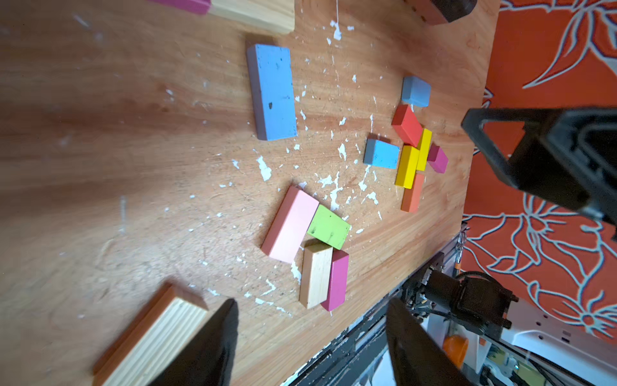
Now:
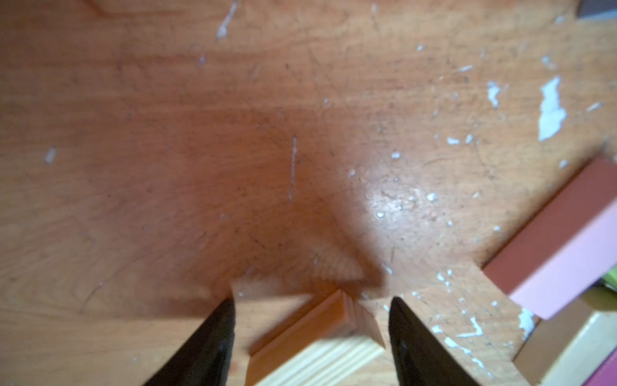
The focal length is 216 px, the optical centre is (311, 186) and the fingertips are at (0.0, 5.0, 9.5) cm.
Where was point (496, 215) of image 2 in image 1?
[257, 218]
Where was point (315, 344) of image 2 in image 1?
[163, 314]
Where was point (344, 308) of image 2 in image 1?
[175, 294]
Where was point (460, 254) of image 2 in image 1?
[246, 243]
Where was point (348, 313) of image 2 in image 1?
[178, 294]
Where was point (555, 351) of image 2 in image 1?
[308, 282]
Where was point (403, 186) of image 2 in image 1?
[200, 211]
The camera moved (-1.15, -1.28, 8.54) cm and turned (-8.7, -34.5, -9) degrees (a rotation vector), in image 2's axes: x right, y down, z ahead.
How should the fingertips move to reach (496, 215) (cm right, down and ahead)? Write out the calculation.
In image 1: (257, 218)
Lens distortion: small
With the camera's turn undone = (257, 218) rotated by (8.7, 34.5, 9) degrees = (389, 186)
Shift in x = 389 - 496 = -107 px
Pixels from centre = 389 - 311 = 78 px
Depth = (focal length * move right - pixels from centre * move ahead) / shift = (216 * (-1.15) - 78 * 8.54) / (-107) = (-248.4 - 666.12) / (-107) = -914.52 / (-107) = 8.5 cm
Right of the camera = (x - centre x) * depth / focal length = (496 - 311) * 8.5 / 216 = 7.3 cm
Down from the camera = (y - centre y) * depth / focal length = (215 - 186) * 8.5 / 216 = 1.1 cm
From the fingertips = (right, down, depth) - fingertips = (7.3, 1.1, 8.5) - (0.0, 5.0, 9.5) = (7.3, -3.9, -1.0) cm
Is that point where the fingertips would close? no
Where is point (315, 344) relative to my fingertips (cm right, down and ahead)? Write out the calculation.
In image 1: (163, 314)
Lens distortion: small
With the camera's turn undone = (163, 314) rotated by (8.7, 34.5, 9) degrees = (304, 244)
Shift in y = 244 - 344 = -100 px
Pixels from centre = 244 - 186 = 58 px
Depth = (focal length * move down - pixels from centre * move ahead) / shift = (216 * (-1.28) - 58 * 8.54) / (-100) = (-276.48 - 495.32) / (-100) = -771.8 / (-100) = 7.7 cm
Right of the camera ~ 0.1 cm
Down from the camera ~ 5.3 cm
From the fingertips = (right, down, depth) - fingertips = (0.1, 5.3, 7.7) - (0.0, 5.0, 9.5) = (0.1, 0.3, -1.8) cm
Is that point where the fingertips would close? yes
